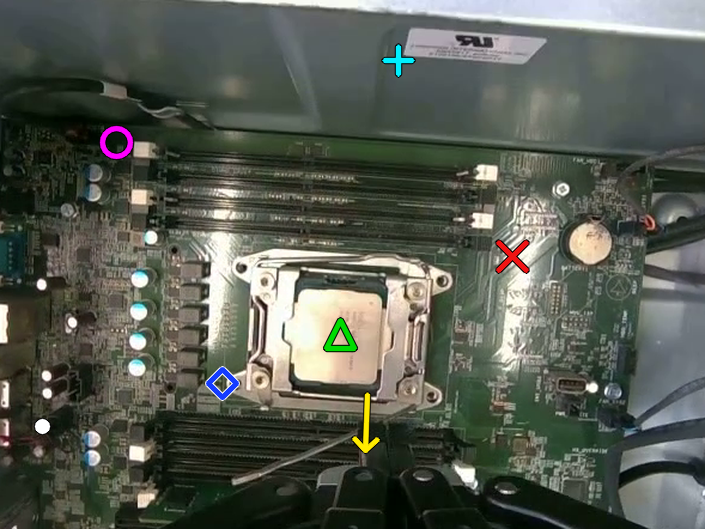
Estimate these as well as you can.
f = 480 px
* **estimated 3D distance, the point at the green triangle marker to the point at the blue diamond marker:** 2.5 inches.
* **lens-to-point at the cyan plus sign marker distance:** 4.8 inches.
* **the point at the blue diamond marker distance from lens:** 9.1 inches.
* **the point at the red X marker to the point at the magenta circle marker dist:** 7.7 inches.
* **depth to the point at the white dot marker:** 8.4 inches.
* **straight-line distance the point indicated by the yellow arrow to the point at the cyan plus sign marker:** 4.2 inches.
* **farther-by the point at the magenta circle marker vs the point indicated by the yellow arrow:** 3.4 inches.
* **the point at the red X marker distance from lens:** 8.9 inches.
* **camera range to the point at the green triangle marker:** 8.7 inches.
